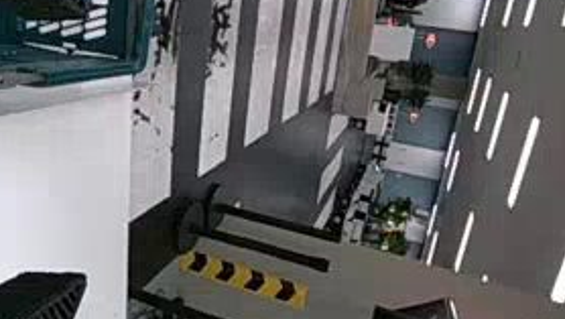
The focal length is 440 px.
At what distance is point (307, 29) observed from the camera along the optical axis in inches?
172.85

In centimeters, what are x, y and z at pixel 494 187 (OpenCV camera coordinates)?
(342.1, 45.4, 737.6)

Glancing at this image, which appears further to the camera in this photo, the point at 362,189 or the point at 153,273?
the point at 362,189

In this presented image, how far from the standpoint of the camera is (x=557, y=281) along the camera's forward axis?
401.4 centimetres

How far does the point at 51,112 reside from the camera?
1.639ft

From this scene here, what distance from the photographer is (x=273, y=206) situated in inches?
182.84

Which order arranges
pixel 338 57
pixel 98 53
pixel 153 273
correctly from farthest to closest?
1. pixel 338 57
2. pixel 153 273
3. pixel 98 53

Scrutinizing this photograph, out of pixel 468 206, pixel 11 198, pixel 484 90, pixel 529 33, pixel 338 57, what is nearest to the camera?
pixel 11 198

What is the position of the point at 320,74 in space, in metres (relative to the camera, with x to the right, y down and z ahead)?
(0.448, -1.044, 5.383)

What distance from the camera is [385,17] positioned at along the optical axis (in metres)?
8.941

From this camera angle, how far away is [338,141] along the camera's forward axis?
26.454 ft

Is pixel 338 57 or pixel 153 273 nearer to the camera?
pixel 153 273

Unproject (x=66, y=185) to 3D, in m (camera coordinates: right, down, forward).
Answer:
(-0.277, 0.034, 0.547)

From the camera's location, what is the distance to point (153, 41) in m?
1.965

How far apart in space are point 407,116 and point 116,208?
51.550 feet

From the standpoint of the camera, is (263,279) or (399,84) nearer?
(263,279)

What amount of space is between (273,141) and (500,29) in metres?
8.388

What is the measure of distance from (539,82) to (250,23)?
483.6 cm

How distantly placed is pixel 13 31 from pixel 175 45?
5.907 feet

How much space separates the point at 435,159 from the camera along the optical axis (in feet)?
51.453

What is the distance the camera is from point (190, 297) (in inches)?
110.38

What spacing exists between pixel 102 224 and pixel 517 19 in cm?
964.2

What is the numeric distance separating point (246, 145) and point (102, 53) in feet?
10.047
